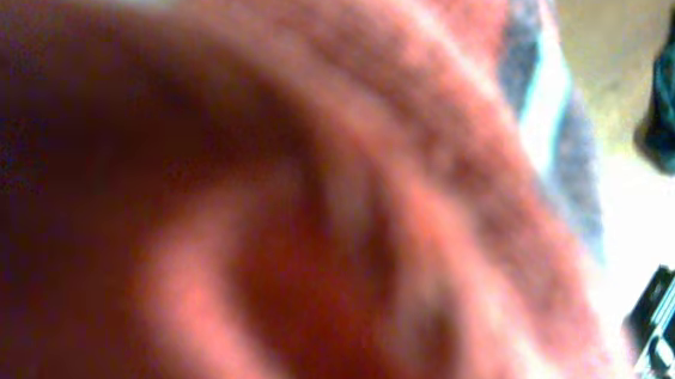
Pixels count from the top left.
Q: How far is it from pixel x=590, y=56 over to pixel x=643, y=376? (in centimeters) Round it.
A: approximately 40 cm
Q: How far is it from pixel x=615, y=105 over to pixel x=573, y=74? (in centimeters) Round it.
A: approximately 9 cm
Q: How far is it from pixel x=654, y=322 over to pixel x=657, y=173? (in centimeters) Round it.
A: approximately 20 cm
Q: Need the camera-distance difference: pixel x=654, y=322 minus pixel x=615, y=105. (in centimeters) Round it.
A: approximately 12 cm
